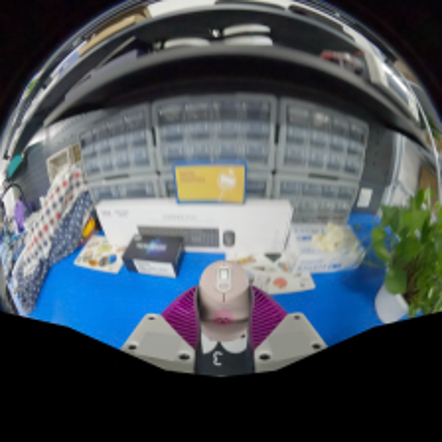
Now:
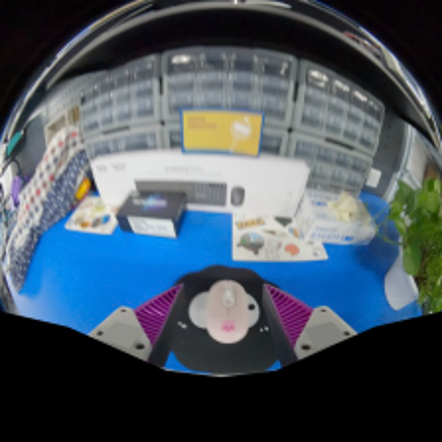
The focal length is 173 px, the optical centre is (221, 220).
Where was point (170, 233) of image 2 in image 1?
[171, 274]
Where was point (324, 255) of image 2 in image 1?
[312, 285]
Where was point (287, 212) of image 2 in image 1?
[275, 248]
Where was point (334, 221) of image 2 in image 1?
[318, 254]
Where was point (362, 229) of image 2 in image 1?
[348, 256]
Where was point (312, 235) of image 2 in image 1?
[299, 268]
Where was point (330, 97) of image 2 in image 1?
[311, 133]
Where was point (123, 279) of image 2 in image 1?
[131, 313]
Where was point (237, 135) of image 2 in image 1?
[224, 186]
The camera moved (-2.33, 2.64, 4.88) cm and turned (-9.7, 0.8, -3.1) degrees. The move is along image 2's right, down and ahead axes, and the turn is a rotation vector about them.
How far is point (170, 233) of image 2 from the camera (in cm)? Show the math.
Match in image 1: (171, 274)
Lens distortion: small
With the camera's turn undone = (171, 274) rotated by (9.7, -0.8, 3.1) degrees = (168, 241)
Disparity in y = 241 - 233 = 8 px, too small to triangulate
Estimated depth: about 34.6 cm
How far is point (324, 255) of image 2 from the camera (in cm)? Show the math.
Match in image 1: (312, 285)
Lens distortion: too large to triangulate
Estimated depth: about 32.4 cm
